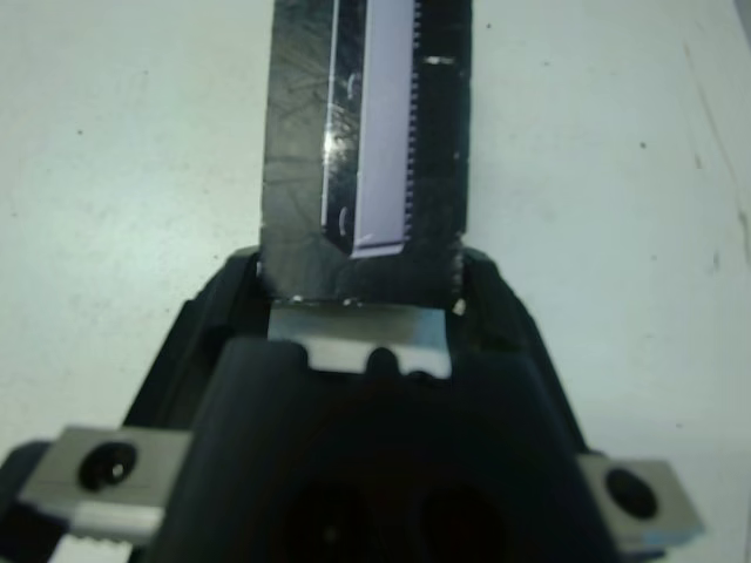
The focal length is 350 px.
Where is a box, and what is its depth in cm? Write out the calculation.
Pixel: (364, 222)
Edge pixels: (266, 145), (467, 154)
Apparent size = sqrt((467 - 266)**2 + (154 - 145)**2) = 201 px
True size ~ 5.6 cm
Depth = focal length * true size / apparent size = 350 * 5.6 / 201 = 9.8 cm
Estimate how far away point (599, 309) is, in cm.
14.6
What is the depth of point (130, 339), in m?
0.118
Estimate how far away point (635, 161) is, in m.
0.162
